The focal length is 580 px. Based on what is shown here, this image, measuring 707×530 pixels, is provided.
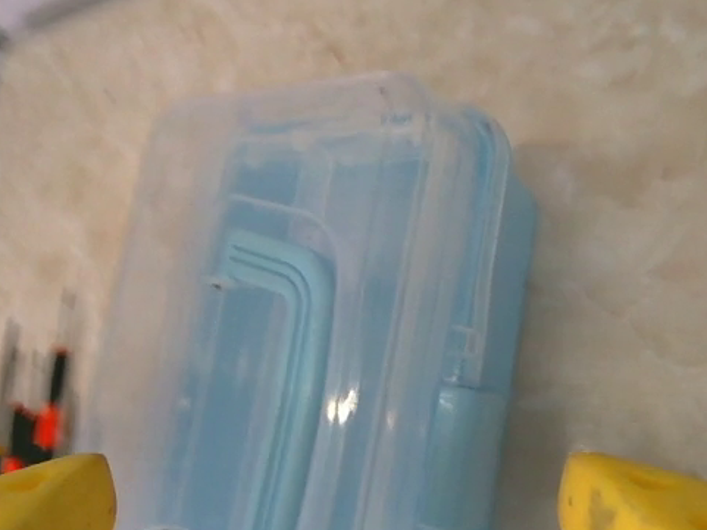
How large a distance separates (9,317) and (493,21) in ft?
1.609

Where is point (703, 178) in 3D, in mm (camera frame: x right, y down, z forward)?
(149, -37, 249)

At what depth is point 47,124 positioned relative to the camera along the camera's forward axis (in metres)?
0.575

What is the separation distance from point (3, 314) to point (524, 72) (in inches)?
20.01

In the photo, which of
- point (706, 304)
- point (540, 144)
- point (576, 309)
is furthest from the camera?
point (540, 144)

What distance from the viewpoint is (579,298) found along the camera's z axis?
0.868 feet

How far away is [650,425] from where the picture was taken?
239 millimetres

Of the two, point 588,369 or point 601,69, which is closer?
point 588,369

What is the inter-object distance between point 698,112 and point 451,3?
15.2 centimetres

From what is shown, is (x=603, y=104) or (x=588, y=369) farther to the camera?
(x=603, y=104)

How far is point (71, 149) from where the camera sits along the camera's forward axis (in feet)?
1.766

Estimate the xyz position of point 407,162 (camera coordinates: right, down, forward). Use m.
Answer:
(0.021, -0.040, 0.225)

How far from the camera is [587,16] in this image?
292mm

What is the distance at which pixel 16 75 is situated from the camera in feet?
2.108

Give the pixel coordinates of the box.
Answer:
[319,347]

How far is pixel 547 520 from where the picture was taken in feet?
0.824

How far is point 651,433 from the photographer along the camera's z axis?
23.8cm

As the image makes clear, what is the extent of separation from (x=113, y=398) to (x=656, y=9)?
0.418m
